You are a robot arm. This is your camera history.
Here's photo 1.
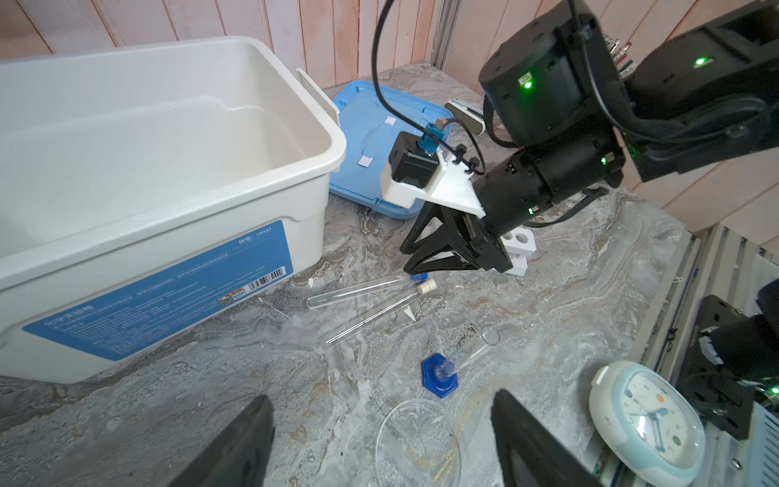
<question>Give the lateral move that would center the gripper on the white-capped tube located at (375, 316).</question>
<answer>4mm left</answer>
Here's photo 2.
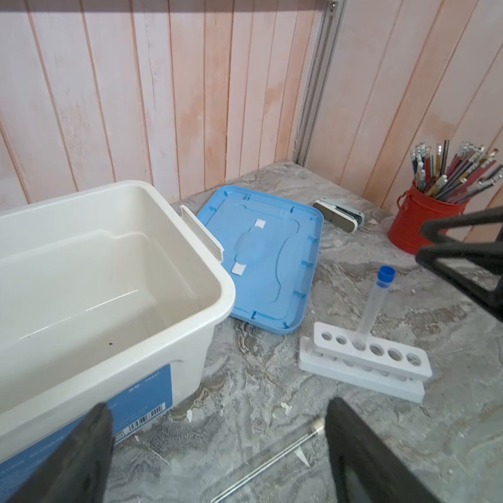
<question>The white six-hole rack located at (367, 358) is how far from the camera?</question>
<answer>365mm</answer>
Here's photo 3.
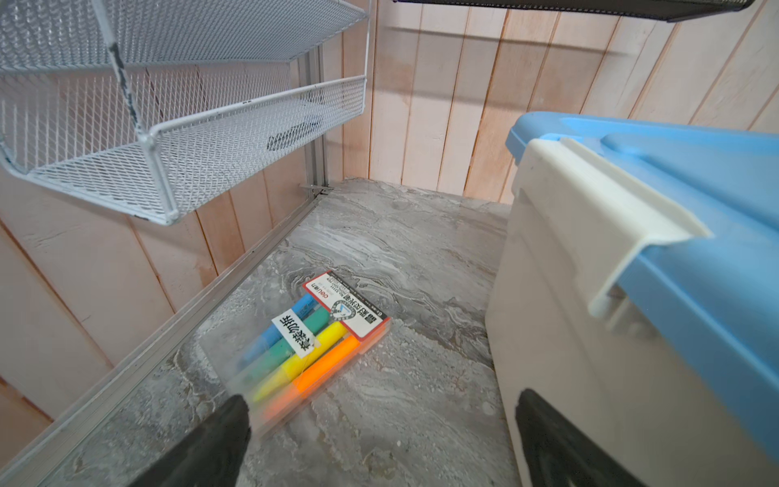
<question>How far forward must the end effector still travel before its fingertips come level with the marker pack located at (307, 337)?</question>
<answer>118mm</answer>
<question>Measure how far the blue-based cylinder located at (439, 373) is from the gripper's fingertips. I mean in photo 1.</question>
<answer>230mm</answer>
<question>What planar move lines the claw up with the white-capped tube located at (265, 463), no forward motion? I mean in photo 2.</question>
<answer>55mm right, then 255mm down</answer>
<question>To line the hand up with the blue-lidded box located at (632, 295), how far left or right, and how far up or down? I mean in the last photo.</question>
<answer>72mm right, then 42mm up</answer>
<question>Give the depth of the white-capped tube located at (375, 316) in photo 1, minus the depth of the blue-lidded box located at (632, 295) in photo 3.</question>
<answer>262mm</answer>
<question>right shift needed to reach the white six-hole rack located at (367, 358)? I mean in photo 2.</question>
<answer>Yep</answer>
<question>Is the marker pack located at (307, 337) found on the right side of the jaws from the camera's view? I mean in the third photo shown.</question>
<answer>Nope</answer>
